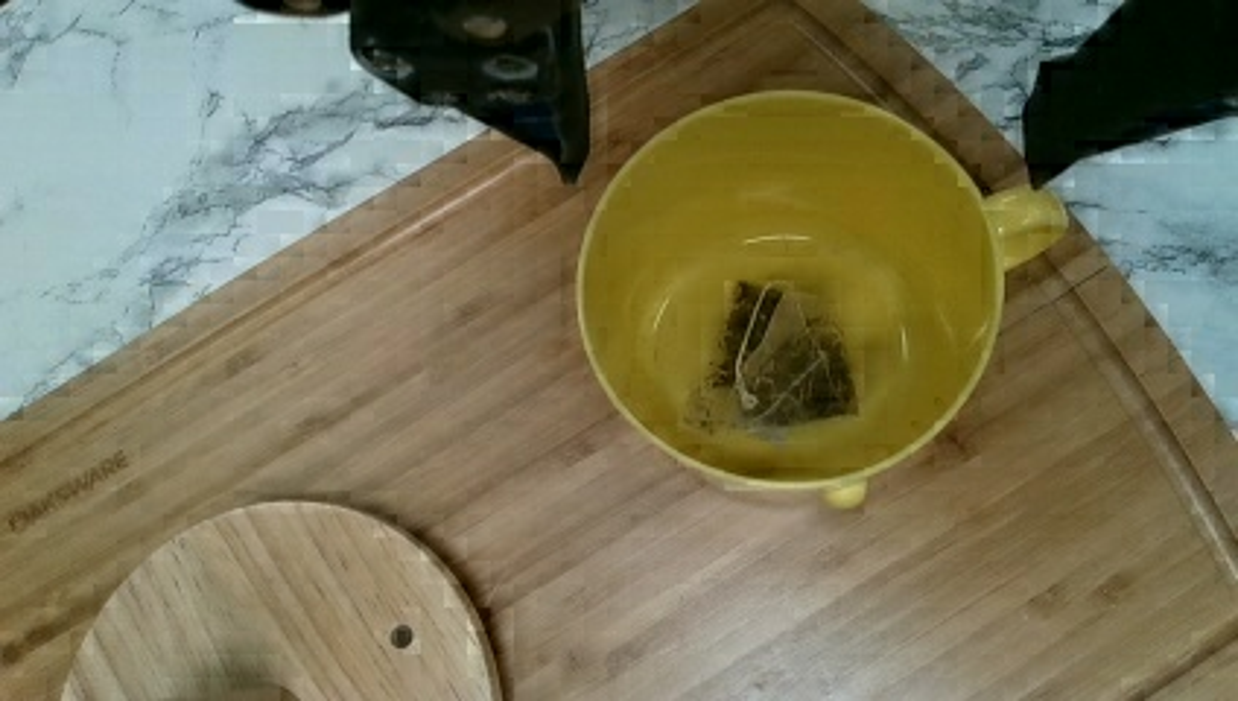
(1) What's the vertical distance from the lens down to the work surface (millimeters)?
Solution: around 314 mm
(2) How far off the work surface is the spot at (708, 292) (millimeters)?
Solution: around 27 mm
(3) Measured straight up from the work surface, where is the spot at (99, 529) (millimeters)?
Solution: around 18 mm
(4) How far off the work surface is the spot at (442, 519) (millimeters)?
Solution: around 16 mm
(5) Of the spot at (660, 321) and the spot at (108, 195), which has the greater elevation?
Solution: the spot at (660, 321)
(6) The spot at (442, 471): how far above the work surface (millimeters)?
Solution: around 16 mm
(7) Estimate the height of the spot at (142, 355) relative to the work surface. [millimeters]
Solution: around 16 mm
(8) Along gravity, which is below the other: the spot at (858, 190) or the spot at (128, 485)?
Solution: the spot at (128, 485)
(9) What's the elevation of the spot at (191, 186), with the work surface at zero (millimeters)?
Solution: around 0 mm
